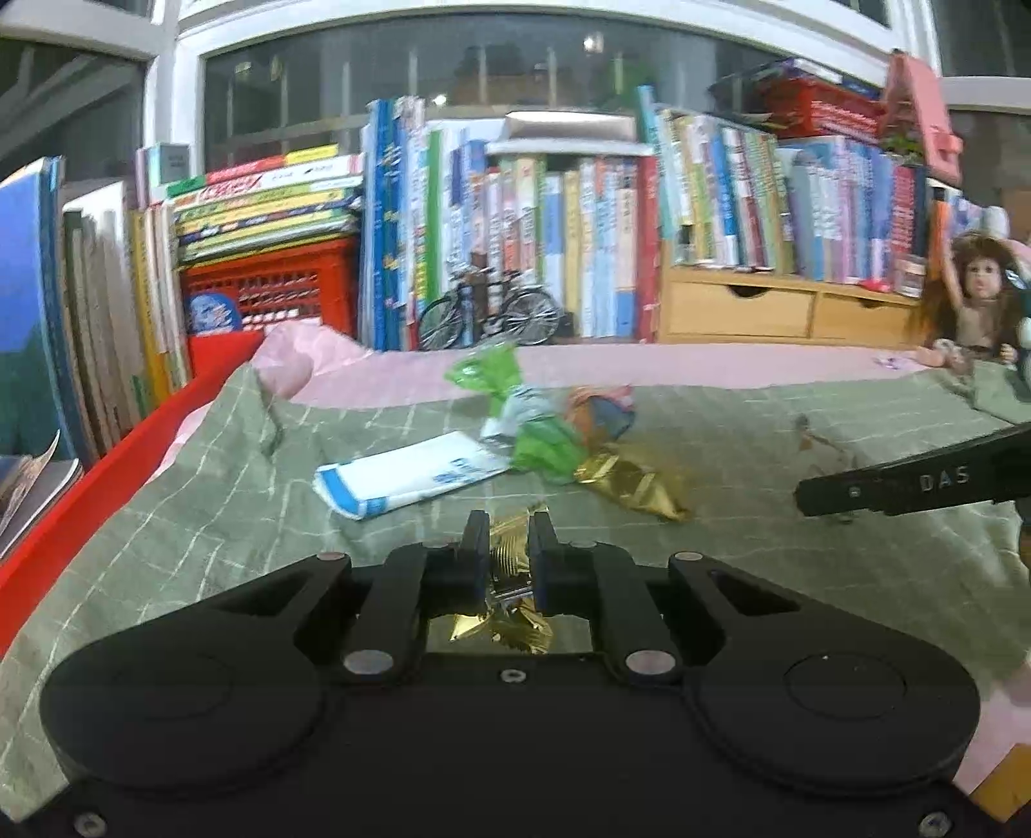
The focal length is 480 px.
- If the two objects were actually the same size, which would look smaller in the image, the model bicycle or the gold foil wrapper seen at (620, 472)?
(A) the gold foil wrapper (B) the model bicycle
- B
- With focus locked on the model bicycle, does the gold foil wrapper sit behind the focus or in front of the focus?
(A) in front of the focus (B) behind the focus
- A
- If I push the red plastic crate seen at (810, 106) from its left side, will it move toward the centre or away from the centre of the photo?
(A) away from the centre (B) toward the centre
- A
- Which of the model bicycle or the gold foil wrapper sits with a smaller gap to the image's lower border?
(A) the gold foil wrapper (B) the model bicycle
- A
